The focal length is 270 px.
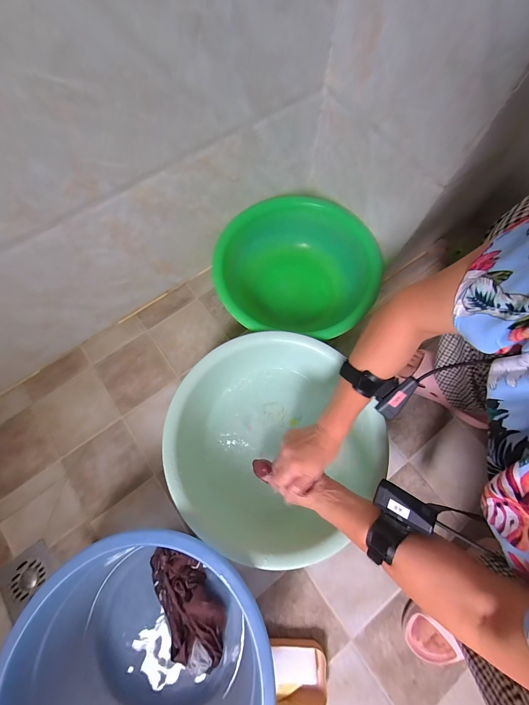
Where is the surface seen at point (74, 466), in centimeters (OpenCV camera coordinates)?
(-40.3, 24.1, 57.0)

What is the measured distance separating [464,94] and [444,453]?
0.609 metres

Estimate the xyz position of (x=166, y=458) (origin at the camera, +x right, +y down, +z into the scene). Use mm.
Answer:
(-167, 182, 460)

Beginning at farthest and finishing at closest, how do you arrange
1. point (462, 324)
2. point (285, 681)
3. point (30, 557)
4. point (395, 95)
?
point (30, 557) > point (285, 681) > point (395, 95) > point (462, 324)

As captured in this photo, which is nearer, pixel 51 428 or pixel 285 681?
pixel 285 681

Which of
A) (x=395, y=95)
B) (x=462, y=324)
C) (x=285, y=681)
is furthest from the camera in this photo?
(x=285, y=681)

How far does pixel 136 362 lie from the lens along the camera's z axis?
639 mm

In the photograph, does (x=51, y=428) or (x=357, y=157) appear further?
(x=51, y=428)

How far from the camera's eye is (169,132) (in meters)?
0.410

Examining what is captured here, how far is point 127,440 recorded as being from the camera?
58.7 centimetres

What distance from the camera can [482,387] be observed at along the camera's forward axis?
0.488 metres

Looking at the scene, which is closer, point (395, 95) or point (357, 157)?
point (395, 95)

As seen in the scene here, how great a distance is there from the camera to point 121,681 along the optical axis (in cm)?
46.5

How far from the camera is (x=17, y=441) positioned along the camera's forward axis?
60.5 cm

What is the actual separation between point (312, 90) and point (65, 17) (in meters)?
0.382

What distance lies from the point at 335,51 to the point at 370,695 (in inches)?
42.72

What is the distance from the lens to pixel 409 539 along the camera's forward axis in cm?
32.8

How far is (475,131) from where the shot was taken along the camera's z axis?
1.179 ft

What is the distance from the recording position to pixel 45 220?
0.394m

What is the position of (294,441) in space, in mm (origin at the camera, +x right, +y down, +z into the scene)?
(47, 140, 420)

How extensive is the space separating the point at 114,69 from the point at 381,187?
1.481 feet

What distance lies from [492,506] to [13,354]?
0.838m

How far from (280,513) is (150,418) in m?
0.331
